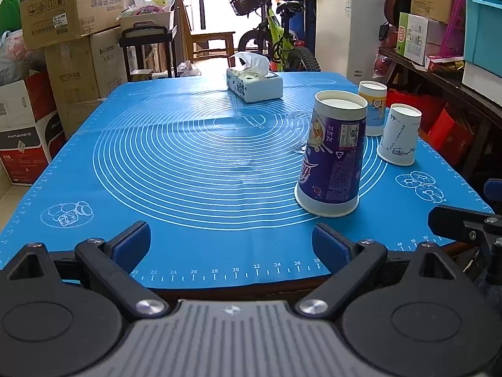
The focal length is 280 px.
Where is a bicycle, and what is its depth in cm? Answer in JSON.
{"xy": [281, 55], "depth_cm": 122.4}
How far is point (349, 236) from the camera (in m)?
0.267
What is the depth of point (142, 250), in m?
0.130
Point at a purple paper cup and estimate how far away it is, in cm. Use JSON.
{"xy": [326, 190], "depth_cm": 28.2}
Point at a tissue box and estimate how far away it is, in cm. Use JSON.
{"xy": [250, 87], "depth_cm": 57.4}
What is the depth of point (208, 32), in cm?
202.2
